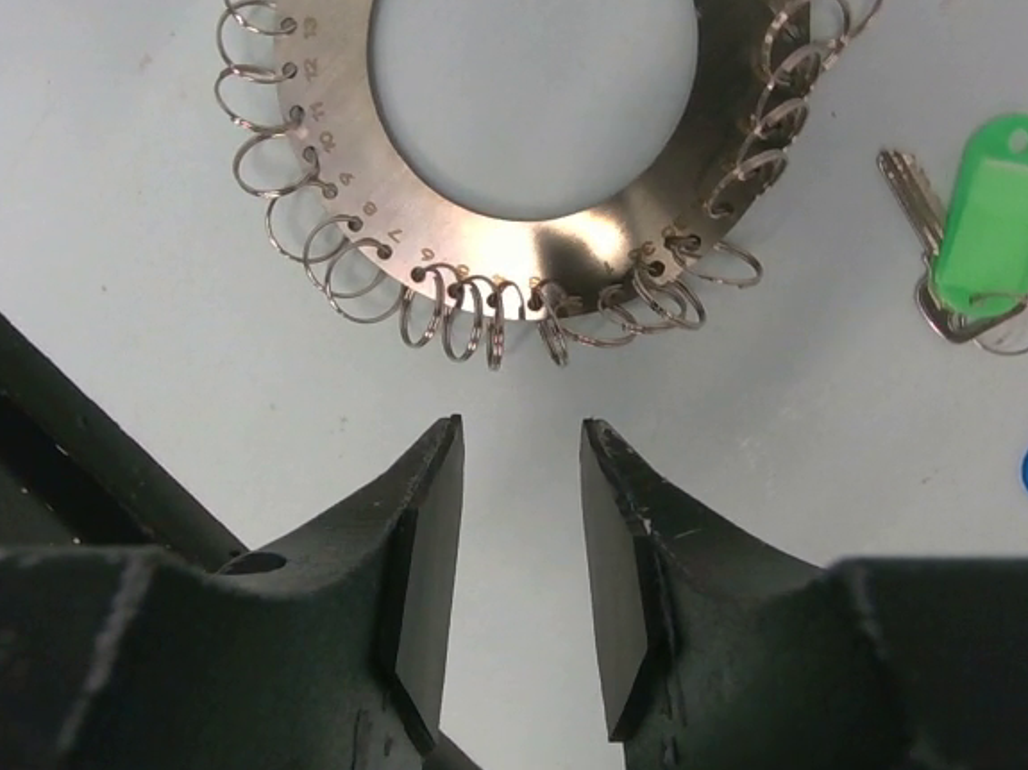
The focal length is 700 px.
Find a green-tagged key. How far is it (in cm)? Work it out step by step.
Location: (1012, 167)
Edges: (970, 317), (1027, 116)
Size in pixels = sqrt((1027 - 970)^2 + (317 - 116)^2) = 209 px
True size: about 4.8 cm
Distance from the camera = focal length * true size / size in pixels = 700 * 4.8 / 209 = 16.1 cm
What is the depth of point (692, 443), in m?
0.192
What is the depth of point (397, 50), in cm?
18.5
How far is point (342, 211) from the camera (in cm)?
19.2
